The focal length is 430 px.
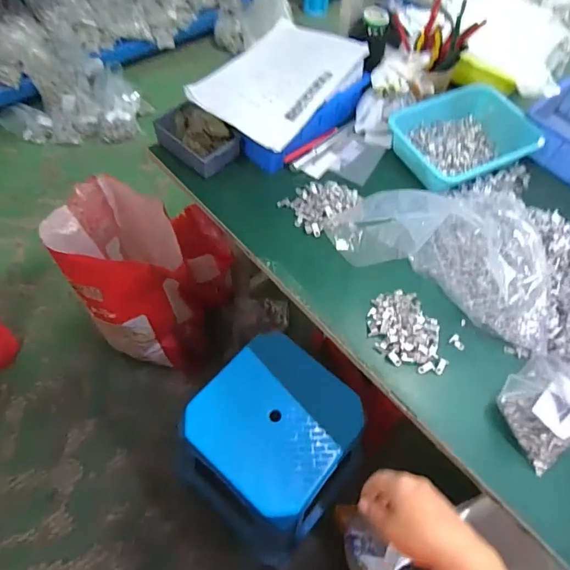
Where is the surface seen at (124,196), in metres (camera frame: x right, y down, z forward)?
(-0.383, -0.211, 1.017)

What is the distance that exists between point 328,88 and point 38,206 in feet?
4.207

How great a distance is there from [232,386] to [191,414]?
96 mm

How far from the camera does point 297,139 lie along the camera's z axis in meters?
0.771

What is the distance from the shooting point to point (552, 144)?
818 mm

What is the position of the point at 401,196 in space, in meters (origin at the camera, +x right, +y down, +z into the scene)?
(0.176, -0.133, 0.644)

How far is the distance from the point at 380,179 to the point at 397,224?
0.228 metres

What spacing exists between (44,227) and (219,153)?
1.488 ft

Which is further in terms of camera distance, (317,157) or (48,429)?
(48,429)

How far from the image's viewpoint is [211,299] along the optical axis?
1243mm

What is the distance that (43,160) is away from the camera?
5.610 feet

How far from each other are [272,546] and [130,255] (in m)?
0.838

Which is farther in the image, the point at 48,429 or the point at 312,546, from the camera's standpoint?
the point at 48,429

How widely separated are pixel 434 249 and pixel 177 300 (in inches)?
27.76

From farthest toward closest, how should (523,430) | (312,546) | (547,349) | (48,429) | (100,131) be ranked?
(100,131) → (48,429) → (312,546) → (547,349) → (523,430)

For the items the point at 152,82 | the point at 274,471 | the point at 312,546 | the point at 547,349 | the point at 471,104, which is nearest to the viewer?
the point at 547,349

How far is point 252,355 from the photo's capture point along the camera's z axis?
0.894 meters

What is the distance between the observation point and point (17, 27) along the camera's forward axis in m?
1.626

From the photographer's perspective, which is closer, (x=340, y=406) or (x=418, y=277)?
(x=418, y=277)

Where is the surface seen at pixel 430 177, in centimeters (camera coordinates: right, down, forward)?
(26.4, -19.5, 77.0)

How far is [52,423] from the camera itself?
1.260m

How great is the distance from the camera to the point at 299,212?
755mm

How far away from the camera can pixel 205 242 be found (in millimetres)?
1103
